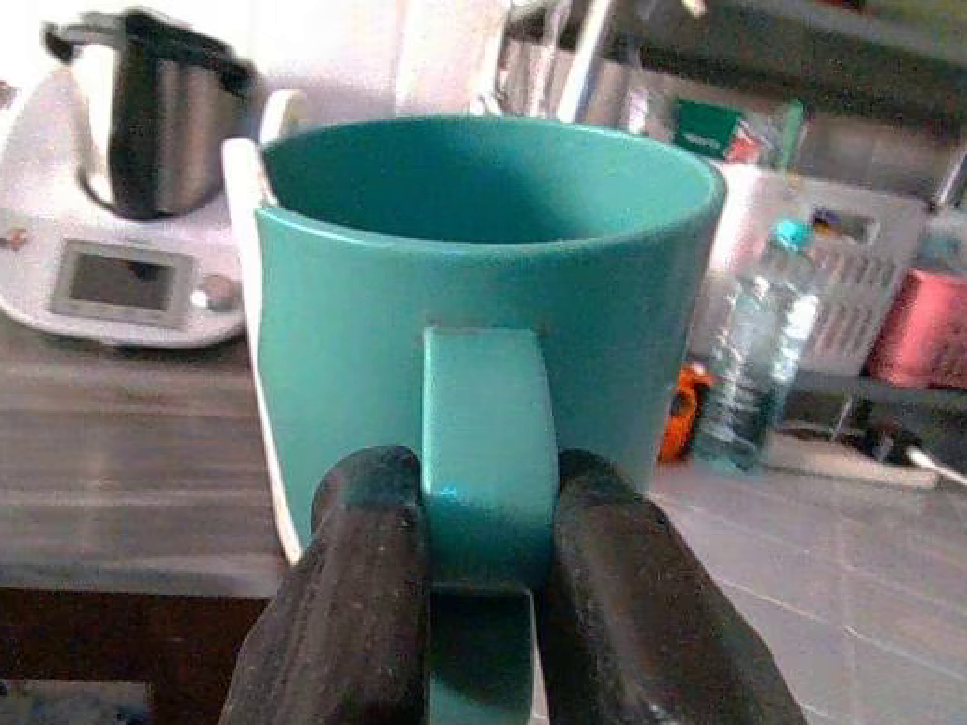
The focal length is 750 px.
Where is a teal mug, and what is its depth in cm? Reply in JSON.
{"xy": [473, 287], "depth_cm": 9.7}
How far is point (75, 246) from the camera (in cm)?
69.7
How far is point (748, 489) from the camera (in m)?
0.617
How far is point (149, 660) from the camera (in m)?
0.393
